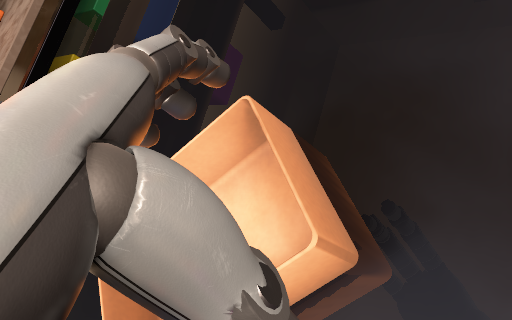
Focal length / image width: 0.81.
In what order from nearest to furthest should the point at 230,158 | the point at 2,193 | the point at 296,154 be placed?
the point at 2,193
the point at 296,154
the point at 230,158

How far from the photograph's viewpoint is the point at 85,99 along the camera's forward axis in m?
0.092

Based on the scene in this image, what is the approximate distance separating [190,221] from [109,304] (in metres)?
0.266

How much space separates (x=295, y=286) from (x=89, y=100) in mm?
200

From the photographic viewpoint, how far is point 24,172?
68 mm

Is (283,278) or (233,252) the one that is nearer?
(233,252)

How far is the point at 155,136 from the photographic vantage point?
0.742 ft

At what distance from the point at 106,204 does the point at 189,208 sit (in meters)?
0.017

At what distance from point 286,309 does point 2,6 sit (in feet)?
5.092

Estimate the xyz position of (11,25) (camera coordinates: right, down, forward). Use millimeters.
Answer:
(-695, -382, 1183)

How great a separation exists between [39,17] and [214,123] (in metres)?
2.037

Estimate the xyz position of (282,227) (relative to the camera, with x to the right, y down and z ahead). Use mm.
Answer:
(20, 50, 309)

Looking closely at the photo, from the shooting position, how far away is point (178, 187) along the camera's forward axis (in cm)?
9.0

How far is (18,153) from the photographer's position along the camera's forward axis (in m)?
0.070

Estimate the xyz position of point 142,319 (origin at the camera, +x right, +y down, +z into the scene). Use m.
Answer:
(-0.091, 0.128, 0.333)

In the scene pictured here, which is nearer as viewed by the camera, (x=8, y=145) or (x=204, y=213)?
(x=8, y=145)

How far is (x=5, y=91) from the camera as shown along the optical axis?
74.07 inches

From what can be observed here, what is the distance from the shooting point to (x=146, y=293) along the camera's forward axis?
89 millimetres

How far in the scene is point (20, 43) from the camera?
1138mm

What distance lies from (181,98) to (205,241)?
13.7 centimetres

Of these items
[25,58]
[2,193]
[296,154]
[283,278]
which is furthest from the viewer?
[25,58]

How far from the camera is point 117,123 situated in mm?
97

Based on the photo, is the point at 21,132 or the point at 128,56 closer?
the point at 21,132
